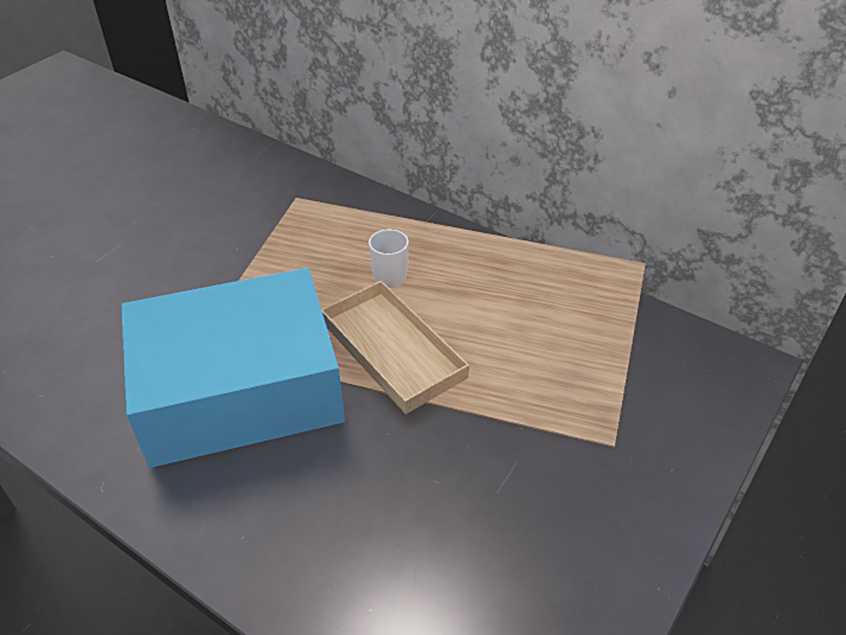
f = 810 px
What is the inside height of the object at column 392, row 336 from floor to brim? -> about 0.02 meters
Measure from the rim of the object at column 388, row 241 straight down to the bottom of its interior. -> about 0.05 meters
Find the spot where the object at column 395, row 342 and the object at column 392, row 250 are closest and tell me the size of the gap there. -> about 0.01 meters
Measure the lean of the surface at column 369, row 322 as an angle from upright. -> about 90 deg
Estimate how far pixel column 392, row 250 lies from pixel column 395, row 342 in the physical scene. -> about 0.14 meters
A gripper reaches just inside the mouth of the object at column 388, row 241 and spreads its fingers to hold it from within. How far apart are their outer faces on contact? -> about 0.04 meters
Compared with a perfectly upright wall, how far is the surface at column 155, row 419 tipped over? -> about 0 deg
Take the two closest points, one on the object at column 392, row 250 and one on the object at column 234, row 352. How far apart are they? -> about 0.09 meters
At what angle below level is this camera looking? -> about 45 deg
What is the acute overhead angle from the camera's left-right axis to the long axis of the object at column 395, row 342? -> about 54 deg
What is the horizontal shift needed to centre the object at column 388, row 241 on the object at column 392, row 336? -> about 0.13 meters
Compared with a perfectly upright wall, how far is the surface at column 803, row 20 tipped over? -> about 0 deg
